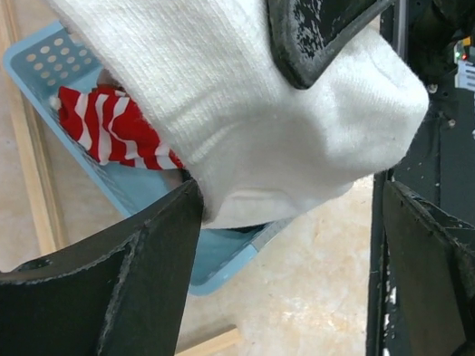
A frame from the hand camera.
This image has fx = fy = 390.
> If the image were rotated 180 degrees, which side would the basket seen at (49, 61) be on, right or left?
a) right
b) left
a)
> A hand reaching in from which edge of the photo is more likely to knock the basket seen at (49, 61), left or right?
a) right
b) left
b)
